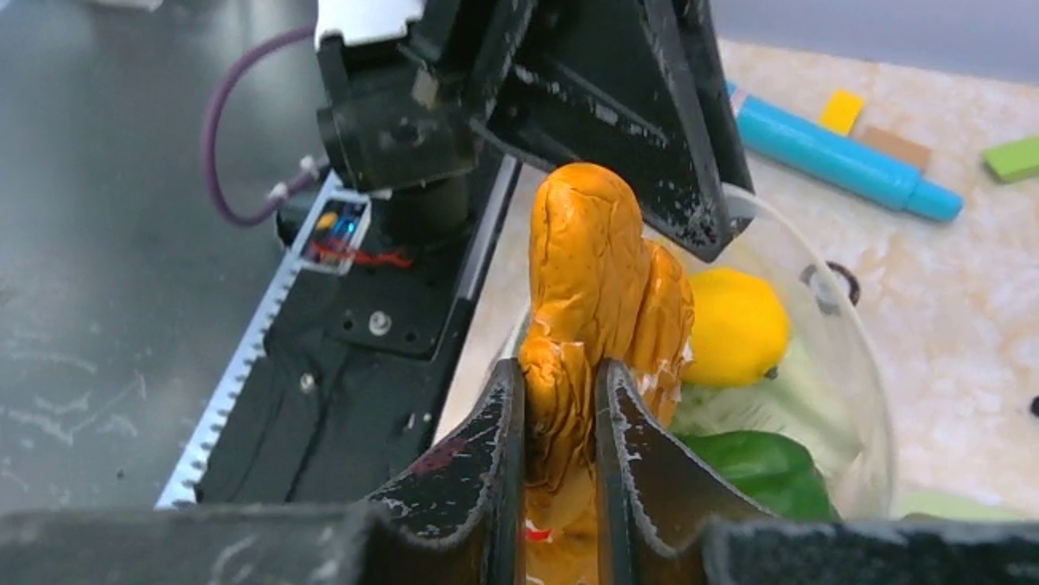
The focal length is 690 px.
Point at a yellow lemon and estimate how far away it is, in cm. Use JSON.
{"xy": [743, 327], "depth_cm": 26.9}
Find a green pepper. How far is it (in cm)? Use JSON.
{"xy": [762, 463], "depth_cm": 26.9}
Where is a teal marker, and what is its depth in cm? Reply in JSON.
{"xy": [781, 136], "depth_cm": 48.7}
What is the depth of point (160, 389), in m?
0.401
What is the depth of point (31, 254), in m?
0.447
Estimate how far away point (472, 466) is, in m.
0.089
